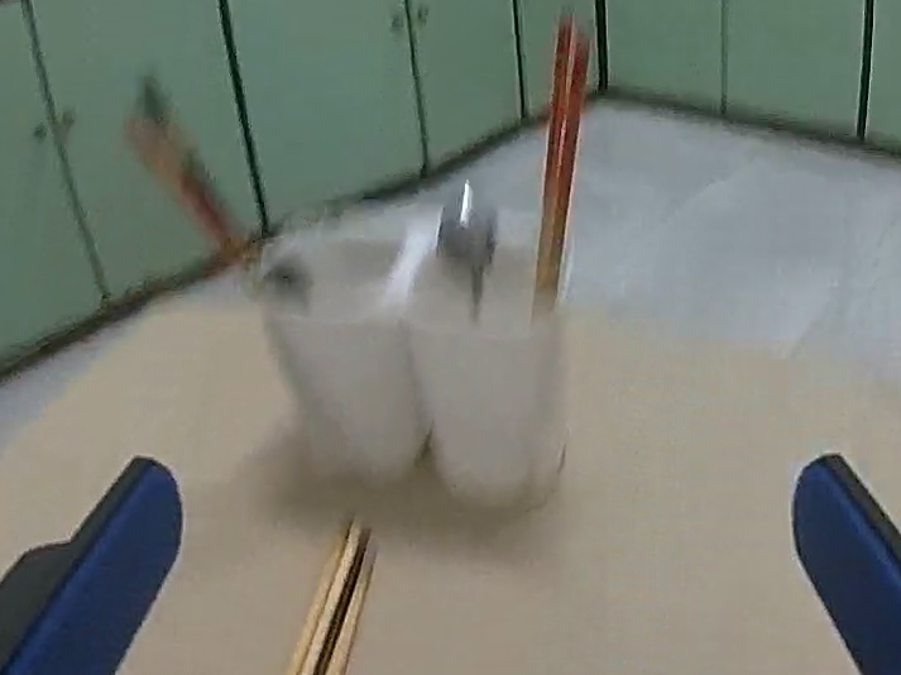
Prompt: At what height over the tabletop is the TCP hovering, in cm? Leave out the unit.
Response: 20.3

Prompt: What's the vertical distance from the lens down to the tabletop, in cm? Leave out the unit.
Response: 29.6

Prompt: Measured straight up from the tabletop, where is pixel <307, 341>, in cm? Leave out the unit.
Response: 10.1

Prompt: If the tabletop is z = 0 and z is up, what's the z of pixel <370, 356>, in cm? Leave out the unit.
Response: 9.0

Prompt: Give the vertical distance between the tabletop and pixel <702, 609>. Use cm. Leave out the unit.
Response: 0.0

